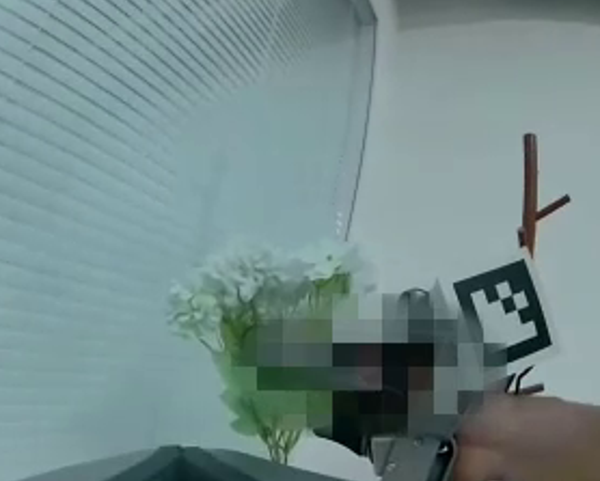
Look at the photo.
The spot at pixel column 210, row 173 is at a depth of 0.495 meters.
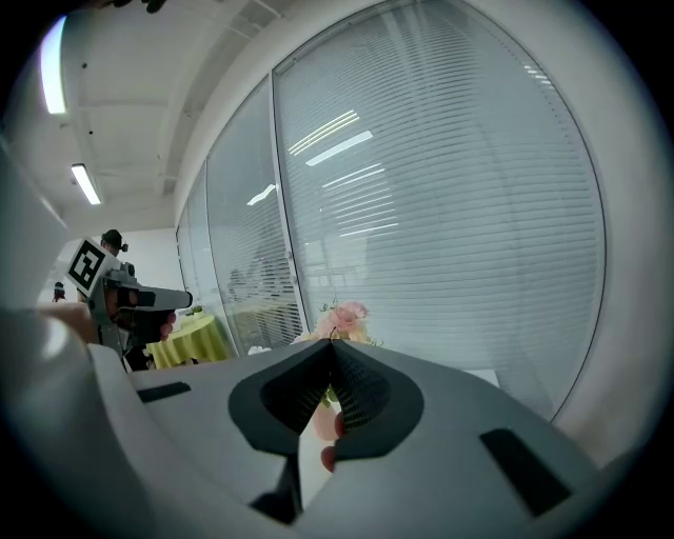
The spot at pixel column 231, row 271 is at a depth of 1.060 meters.
